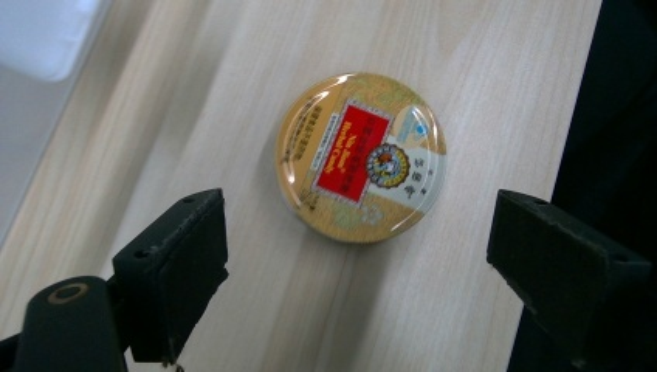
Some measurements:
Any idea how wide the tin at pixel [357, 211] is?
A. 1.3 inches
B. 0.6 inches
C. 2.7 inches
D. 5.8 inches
C
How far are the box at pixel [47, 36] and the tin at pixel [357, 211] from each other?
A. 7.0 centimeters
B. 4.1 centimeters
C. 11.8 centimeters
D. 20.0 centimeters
C
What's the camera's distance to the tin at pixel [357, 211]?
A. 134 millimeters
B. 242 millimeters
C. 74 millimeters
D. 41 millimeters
A
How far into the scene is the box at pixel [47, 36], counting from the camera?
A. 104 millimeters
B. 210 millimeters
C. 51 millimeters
A
